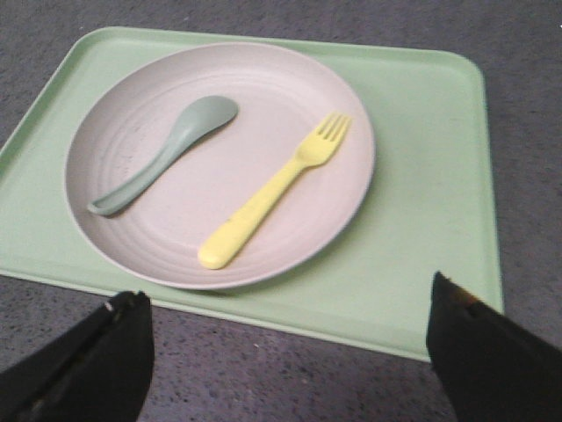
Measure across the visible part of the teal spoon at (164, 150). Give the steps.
True span ≈ 14.2 cm
Edge pixels: (91, 211), (227, 98)
Span in pixels = sqrt((227 - 91)^2 + (211 - 98)^2) = 177 px
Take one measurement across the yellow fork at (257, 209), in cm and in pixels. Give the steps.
True span ≈ 16.0 cm
Edge pixels: (203, 266), (348, 116)
Span in pixels = sqrt((348 - 203)^2 + (266 - 116)^2) = 209 px
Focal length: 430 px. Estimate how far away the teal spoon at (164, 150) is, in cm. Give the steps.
Distance from the camera = focal length * true span / span in pixels = 430 * 14.2 / 177 = 34.5 cm
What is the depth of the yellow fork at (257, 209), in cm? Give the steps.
Distance from the camera = focal length * true span / span in pixels = 430 * 16.0 / 209 = 32.9 cm
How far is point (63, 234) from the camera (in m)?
0.319
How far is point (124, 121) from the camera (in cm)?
36.0
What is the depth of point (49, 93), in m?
0.394
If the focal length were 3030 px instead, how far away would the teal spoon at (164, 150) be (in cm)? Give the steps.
Distance from the camera = focal length * true span / span in pixels = 3030 * 14.2 / 177 = 243.1 cm
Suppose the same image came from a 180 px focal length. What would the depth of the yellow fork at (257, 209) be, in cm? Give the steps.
Distance from the camera = focal length * true span / span in pixels = 180 * 16.0 / 209 = 13.8 cm
